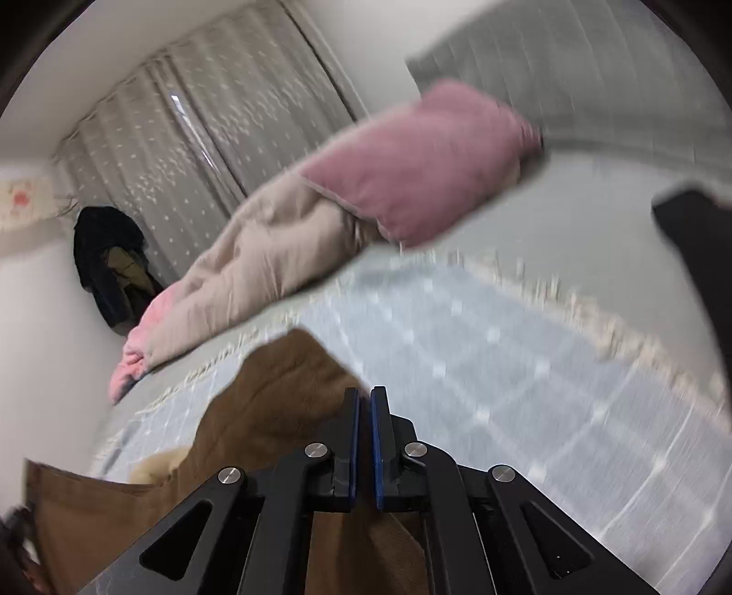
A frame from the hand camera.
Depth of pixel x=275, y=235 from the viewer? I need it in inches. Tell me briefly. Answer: I'd say 26.4 inches.
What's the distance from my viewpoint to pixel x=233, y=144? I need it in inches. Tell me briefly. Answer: It's roughly 62.4 inches from the lens.
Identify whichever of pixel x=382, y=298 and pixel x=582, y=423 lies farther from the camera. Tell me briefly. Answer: The farther one is pixel x=382, y=298.
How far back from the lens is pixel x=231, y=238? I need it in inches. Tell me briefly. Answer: It's about 29.6 inches away.
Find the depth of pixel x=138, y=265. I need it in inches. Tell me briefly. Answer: It's about 61.7 inches away.
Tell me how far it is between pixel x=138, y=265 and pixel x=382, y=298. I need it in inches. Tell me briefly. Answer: roughly 81.7 inches
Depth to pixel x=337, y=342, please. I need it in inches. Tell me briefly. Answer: Roughly 16.5 inches from the viewpoint.
